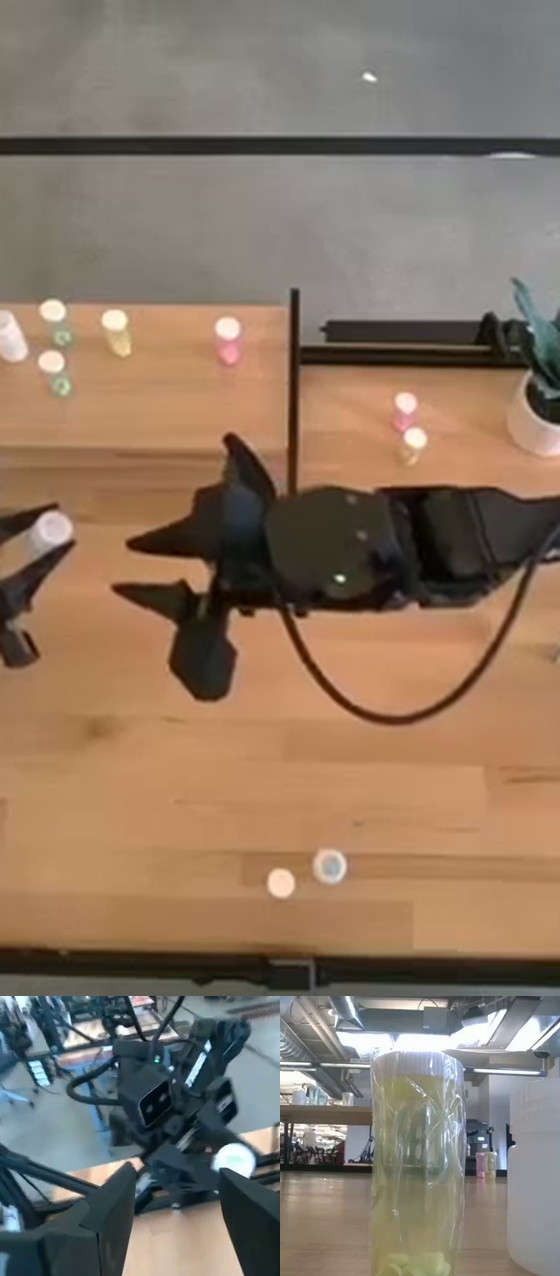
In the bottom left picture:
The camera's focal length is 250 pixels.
Do I correct left or right to get aligned with the white bottle at [234, 1158]? Answer: right
What is the remaining forward travel for the fingers to reach the white bottle at [234, 1158] in mm? Answer: 96 mm
